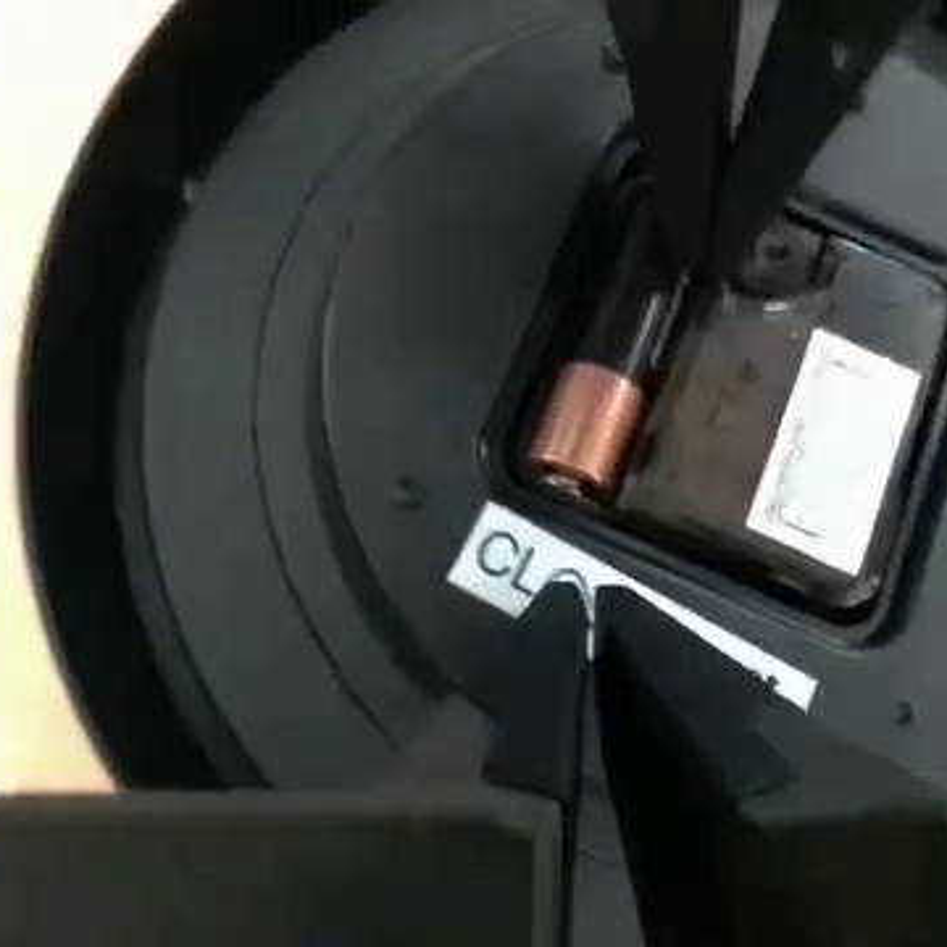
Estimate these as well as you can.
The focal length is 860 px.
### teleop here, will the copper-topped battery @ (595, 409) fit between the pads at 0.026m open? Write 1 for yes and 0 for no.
1

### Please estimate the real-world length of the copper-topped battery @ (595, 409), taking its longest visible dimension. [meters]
0.043m

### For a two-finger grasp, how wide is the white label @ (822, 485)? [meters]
0.023m

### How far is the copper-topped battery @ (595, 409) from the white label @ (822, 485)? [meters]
0.045m

